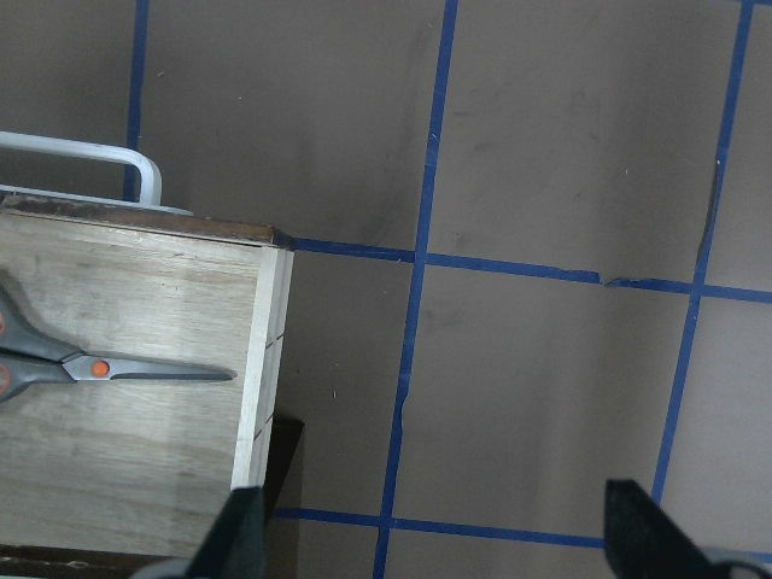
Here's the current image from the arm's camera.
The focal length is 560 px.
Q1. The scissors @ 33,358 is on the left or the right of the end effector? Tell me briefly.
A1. The answer is left.

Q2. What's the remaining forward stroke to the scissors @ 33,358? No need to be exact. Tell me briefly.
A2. Looks like 18 cm.

